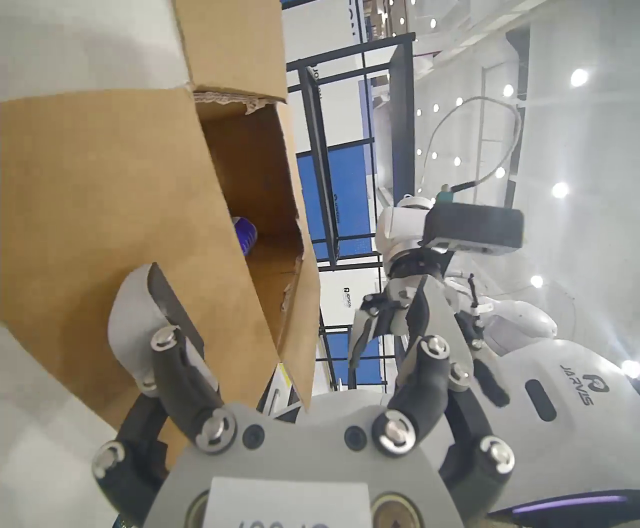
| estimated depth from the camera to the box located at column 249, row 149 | 37 centimetres |
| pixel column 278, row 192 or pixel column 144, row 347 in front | pixel column 144, row 347 |
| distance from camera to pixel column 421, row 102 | 496 centimetres |
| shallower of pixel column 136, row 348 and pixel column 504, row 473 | pixel column 504, row 473 |
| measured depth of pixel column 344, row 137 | 276 centimetres |
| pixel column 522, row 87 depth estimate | 348 centimetres |
